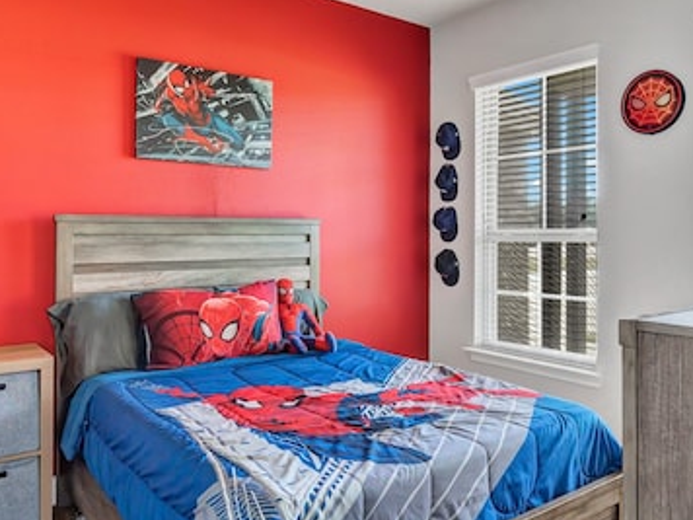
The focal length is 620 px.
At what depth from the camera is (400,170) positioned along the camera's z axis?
168 inches

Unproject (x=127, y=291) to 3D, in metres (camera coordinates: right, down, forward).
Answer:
(-1.10, 0.15, 3.13)

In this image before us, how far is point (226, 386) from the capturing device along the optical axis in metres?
2.58

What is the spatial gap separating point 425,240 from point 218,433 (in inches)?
106

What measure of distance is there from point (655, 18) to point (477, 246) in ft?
5.62

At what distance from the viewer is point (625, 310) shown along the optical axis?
320cm

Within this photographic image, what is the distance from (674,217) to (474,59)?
5.58 feet

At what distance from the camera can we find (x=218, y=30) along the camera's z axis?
3.44 m

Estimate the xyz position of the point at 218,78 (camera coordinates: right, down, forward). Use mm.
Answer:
(-711, -1016, 3399)

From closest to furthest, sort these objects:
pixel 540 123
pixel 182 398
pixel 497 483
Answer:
pixel 497 483
pixel 182 398
pixel 540 123

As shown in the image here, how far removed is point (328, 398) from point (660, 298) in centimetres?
181

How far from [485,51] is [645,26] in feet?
3.57

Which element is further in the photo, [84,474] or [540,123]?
[540,123]

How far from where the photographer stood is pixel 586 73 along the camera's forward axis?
3422 millimetres

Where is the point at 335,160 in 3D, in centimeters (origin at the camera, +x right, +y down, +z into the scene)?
(-7, -65, 396)

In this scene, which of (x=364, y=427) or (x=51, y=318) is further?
(x=51, y=318)

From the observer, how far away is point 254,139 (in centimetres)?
355

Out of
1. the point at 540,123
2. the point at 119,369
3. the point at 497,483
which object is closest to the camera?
the point at 497,483

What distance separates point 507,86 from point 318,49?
123 cm

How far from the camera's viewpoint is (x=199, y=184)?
11.2 feet

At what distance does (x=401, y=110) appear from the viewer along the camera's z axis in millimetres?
4260

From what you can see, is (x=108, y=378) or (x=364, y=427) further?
(x=108, y=378)

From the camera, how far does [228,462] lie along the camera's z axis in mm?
1745
